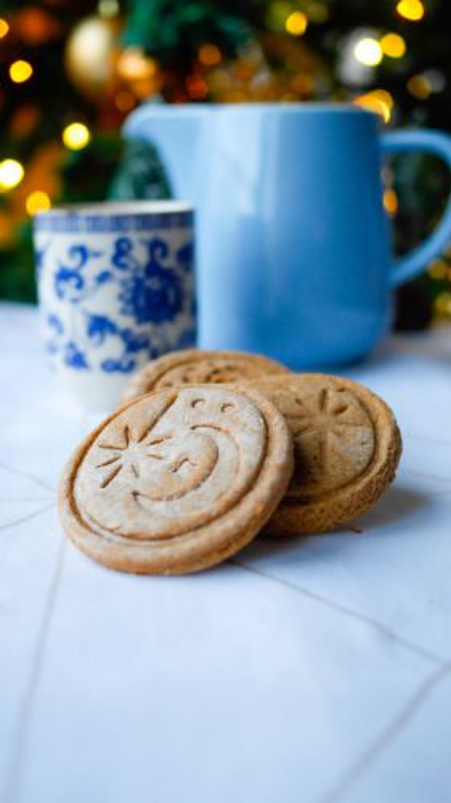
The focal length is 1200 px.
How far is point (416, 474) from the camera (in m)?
0.407
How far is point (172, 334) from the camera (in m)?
0.473
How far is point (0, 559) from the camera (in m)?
0.360
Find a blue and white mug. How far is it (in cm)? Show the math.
Location: (114, 291)
Opposite edges: (87, 407), (135, 201)
Apparent size = sqrt((135 - 87)^2 + (407 - 201)^2) = 212 px
Actual size ≈ 8.2 cm
Depth = focal length * actual size / apparent size = 1200 * 8.2 / 212 = 46.4 cm
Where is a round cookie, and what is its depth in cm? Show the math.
Location: (177, 479)
Opposite edges: (65, 529), (288, 431)
Apparent size = sqrt((288 - 65)^2 + (529 - 431)^2) = 244 px
Actual size ≈ 7.4 cm
Depth = focal length * actual size / apparent size = 1200 * 7.4 / 244 = 36.4 cm
